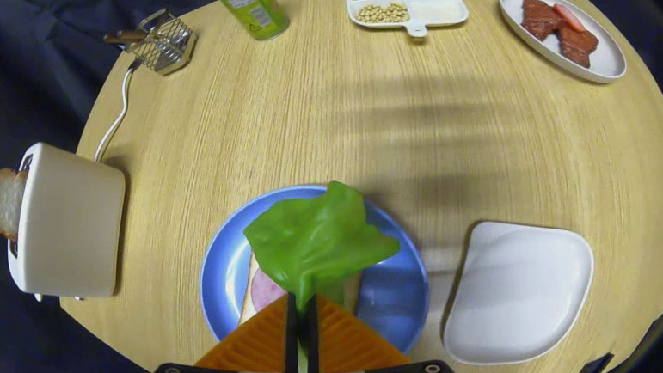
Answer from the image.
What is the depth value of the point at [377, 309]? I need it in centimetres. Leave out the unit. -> 21.9
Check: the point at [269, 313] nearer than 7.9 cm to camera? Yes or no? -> no
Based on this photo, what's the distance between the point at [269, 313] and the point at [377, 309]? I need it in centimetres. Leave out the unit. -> 13.6
